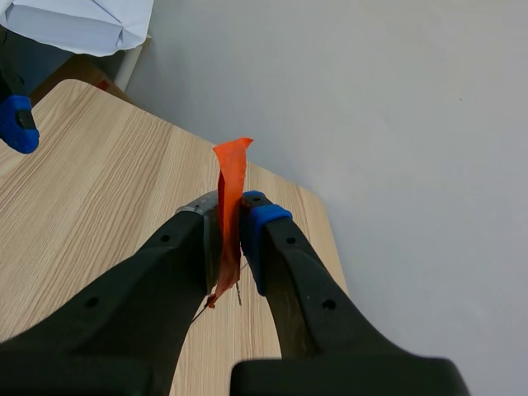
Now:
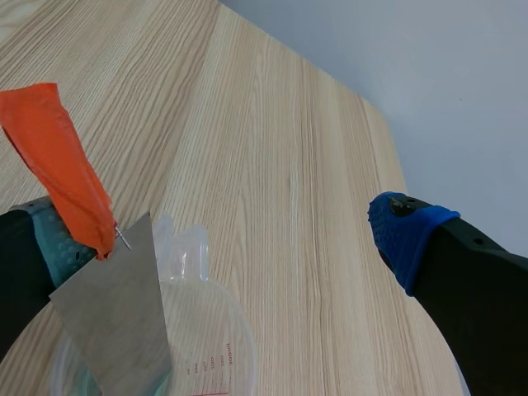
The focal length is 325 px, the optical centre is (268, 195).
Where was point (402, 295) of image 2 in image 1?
hidden
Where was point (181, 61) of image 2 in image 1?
[137, 182]
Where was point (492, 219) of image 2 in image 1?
[423, 281]
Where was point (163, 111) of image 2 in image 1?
[120, 229]
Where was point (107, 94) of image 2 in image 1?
[74, 221]
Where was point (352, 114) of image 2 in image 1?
[290, 203]
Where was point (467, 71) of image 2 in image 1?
[377, 163]
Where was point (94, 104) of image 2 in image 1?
[63, 232]
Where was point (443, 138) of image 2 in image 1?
[370, 215]
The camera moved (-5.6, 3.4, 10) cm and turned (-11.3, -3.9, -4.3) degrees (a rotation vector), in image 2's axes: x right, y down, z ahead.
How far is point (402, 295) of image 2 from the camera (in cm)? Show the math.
Same point in image 1: hidden, so can't triangulate
Depth by eye ≈ 41.1 cm
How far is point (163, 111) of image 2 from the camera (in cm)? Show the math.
Same point in image 1: (120, 229)
Lens distortion: small
Corrected for the turn = (120, 229) rotated by (11.3, 3.9, 4.3) degrees = (146, 155)
Disparity in y = 155 - 111 = 44 px
Pixels from centre = 155 - 195 = -40 px
Depth = (focal length × move down - pixels from centre × move ahead) / disparity = (325 × 3.4 - (-40) × 10) / 44 = (1105 - (-400)) / 44 = 1505 / 44 = 34.2 cm
